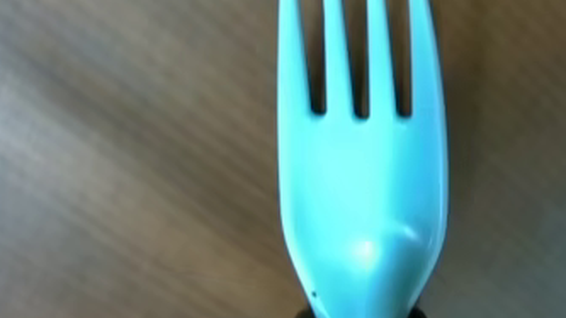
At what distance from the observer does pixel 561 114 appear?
0.254 ft

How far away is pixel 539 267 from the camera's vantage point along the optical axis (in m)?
0.088

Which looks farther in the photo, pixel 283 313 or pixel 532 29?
pixel 283 313

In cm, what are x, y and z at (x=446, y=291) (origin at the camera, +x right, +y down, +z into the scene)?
(2.8, 2.3, 9.2)

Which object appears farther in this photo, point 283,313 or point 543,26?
point 283,313

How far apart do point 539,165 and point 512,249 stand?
0.60 inches

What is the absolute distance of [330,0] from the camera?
73mm

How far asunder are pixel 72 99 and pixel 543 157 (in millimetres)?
72

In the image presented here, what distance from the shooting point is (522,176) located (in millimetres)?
82

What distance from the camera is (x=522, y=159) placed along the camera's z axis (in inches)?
3.19

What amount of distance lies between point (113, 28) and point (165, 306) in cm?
4.8

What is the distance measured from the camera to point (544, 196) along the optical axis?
8.3 cm

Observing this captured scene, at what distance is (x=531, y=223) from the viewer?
85 mm

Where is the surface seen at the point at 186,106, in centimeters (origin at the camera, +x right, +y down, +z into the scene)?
(-1.4, -0.8, 8.6)

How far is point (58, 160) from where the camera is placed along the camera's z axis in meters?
0.092

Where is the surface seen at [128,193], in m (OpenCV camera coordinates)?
(-0.024, 0.005, 0.093)

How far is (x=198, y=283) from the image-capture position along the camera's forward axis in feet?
0.320

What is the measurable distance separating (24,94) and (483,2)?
69mm

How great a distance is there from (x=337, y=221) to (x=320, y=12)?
0.029 metres
